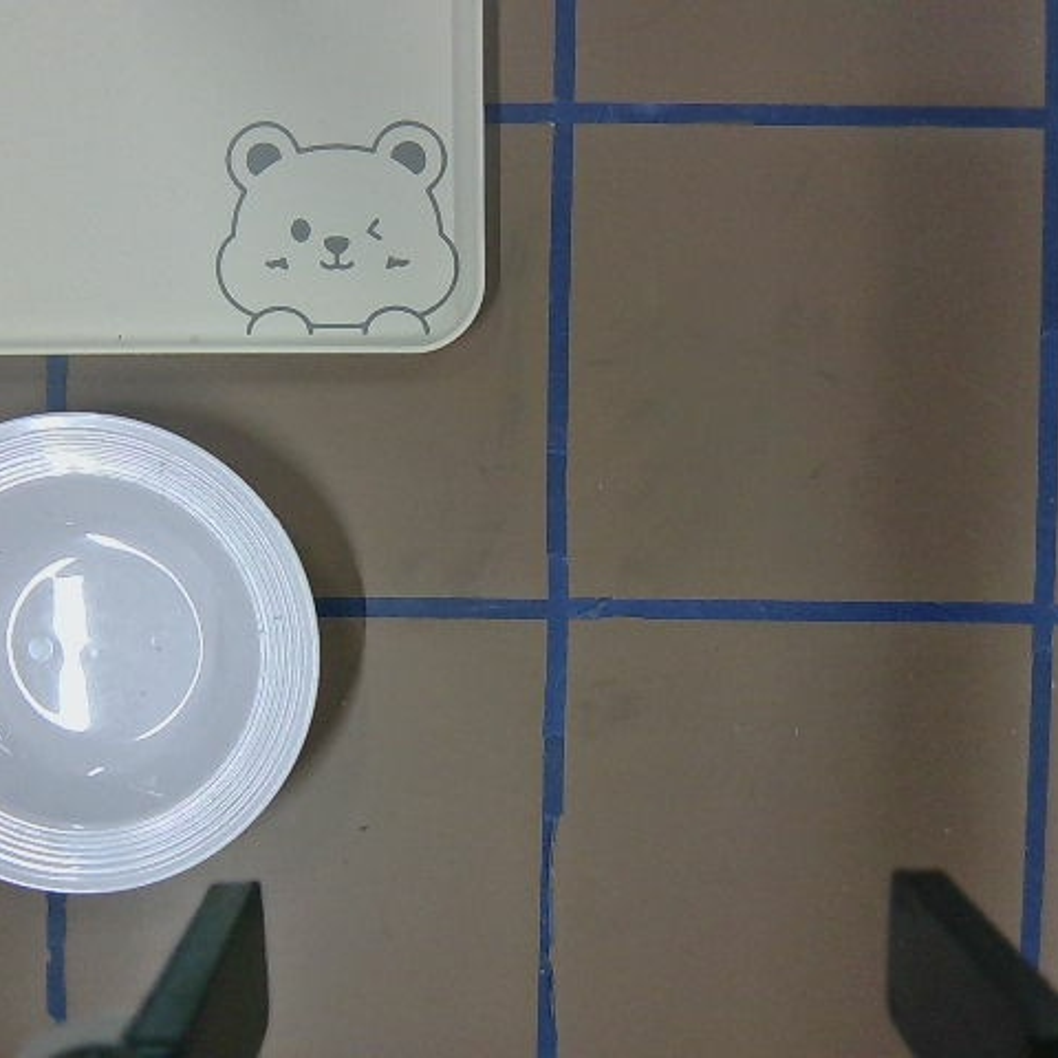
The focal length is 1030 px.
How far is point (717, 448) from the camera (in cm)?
50.2
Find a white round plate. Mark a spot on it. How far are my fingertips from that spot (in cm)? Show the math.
Where the fingertips would meet: pixel (569, 898), depth ≈ 16.0 cm
White round plate: pixel (80, 627), depth ≈ 50.1 cm
Forward = object depth - fingertip depth = 50.1 - 16.0 = 34.1 cm
Right of the fingertips ≈ -21.4 cm
Down from the fingertips ≈ -1.0 cm
Distance = √(forward² + right² + down²) = √(34.1² + (-21.4)² + (-1.0)²) = 40.3 cm
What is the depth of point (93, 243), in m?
0.497
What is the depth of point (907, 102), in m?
0.496
